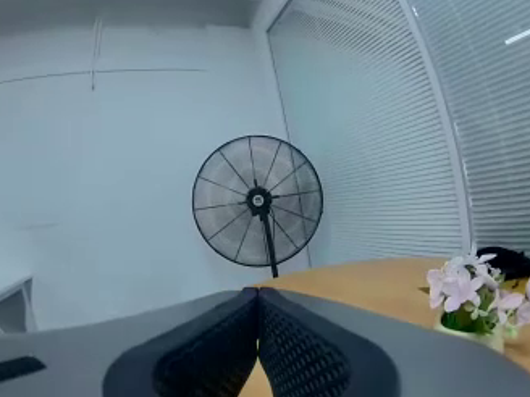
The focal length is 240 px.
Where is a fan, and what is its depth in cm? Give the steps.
Position in the image: (256, 189)
Edge pixels: (233, 260), (281, 141)
Span in the image = √((281 - 233)² + (260 - 141)²) = 128 px
Physical span ≈ 76.7 cm
Depth = focal length × physical span / span in the image = 240 × 76.7 / 128 = 143.8 cm
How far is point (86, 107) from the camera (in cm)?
155.7
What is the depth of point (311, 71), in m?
1.48
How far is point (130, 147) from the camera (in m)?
1.62
